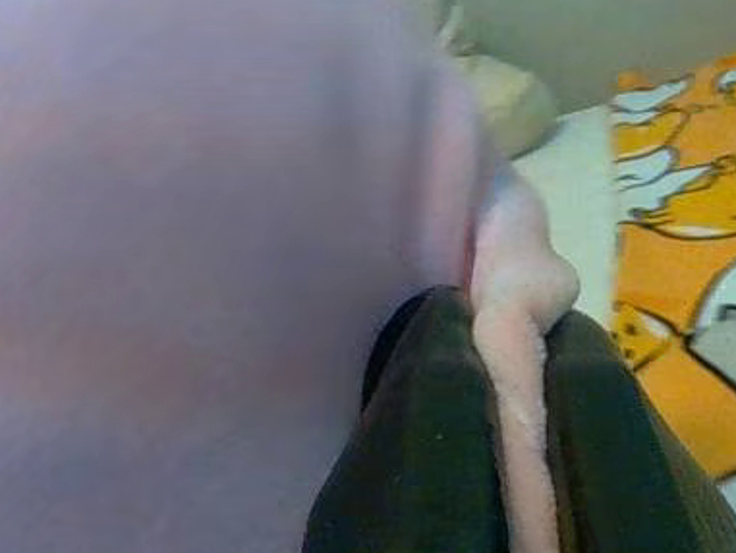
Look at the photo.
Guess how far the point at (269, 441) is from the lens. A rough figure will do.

9 centimeters

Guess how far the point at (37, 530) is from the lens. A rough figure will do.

8 centimeters

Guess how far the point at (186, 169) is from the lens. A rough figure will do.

9 centimeters

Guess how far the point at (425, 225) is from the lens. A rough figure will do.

10 centimeters

